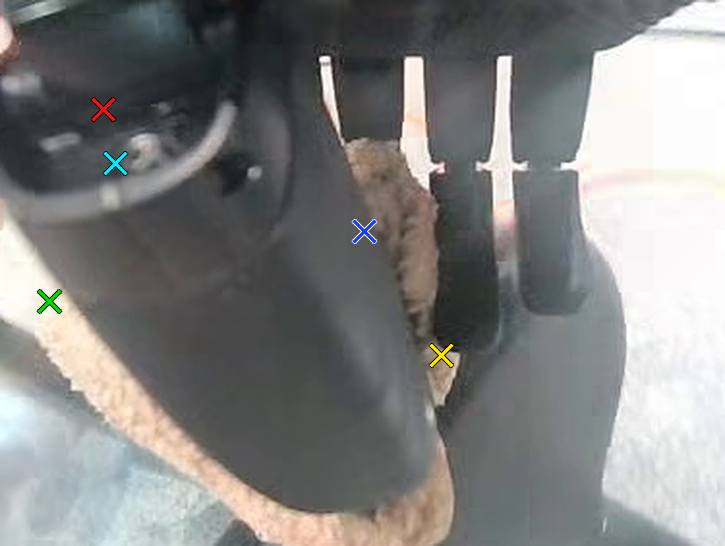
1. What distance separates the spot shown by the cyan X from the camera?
Maybe 0.062 metres.
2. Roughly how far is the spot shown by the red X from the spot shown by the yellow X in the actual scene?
Roughly 0.082 metres.
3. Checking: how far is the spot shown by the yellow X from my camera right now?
Maybe 0.123 metres.
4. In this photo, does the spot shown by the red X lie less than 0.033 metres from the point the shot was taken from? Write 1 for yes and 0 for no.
0
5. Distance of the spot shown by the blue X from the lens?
Close to 0.083 metres.
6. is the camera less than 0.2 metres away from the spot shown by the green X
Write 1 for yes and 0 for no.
1
